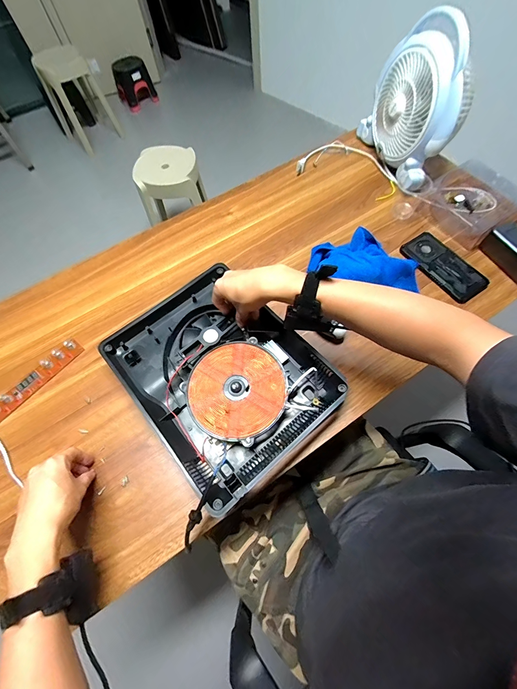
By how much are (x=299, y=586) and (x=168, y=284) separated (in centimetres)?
61.3

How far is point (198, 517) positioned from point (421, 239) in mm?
663

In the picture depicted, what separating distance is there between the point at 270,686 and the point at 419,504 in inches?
13.91

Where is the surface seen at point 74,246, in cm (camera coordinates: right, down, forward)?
(-134.2, -71.4, 220.5)

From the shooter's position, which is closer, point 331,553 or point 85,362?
point 331,553

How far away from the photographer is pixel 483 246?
62.2cm

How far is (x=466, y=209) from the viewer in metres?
0.683

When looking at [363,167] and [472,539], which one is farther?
[363,167]

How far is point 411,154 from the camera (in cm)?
68.1

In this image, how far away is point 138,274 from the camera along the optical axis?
0.654 meters

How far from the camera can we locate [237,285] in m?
0.444

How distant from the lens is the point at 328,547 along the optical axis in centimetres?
50.4

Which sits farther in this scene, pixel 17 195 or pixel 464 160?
pixel 17 195

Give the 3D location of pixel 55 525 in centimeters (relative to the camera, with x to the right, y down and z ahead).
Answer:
(-23.5, 21.0, 35.1)

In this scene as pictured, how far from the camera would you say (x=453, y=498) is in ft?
1.074

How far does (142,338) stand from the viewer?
545mm

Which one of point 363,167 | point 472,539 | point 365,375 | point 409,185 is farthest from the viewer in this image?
point 363,167

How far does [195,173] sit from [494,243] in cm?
126.1

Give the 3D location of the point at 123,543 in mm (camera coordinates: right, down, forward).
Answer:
(-196, 288, 439)

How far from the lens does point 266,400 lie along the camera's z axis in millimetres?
464

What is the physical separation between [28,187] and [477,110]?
8.325ft

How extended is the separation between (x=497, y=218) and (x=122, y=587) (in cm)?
100.5

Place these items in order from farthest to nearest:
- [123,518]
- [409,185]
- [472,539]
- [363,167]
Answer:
[363,167], [409,185], [123,518], [472,539]
